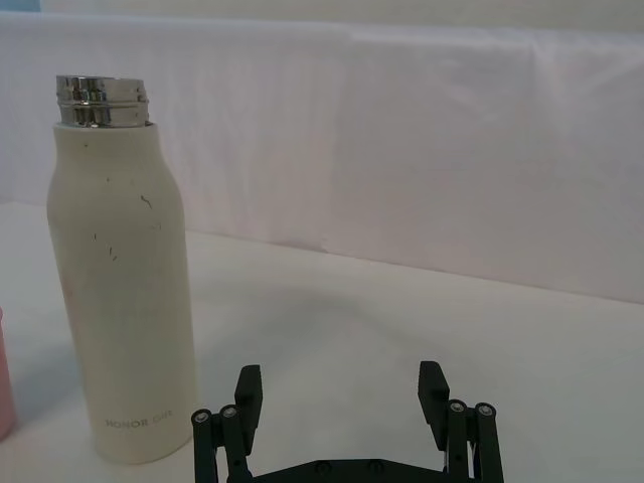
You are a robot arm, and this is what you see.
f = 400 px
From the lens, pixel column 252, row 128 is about 0.53 metres away.
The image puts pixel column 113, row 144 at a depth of 0.18 metres.
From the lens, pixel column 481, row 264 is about 0.52 metres away.
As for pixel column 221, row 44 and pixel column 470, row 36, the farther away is pixel column 221, row 44.
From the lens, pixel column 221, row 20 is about 0.49 metres away.
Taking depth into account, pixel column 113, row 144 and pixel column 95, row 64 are 0.47 metres apart.
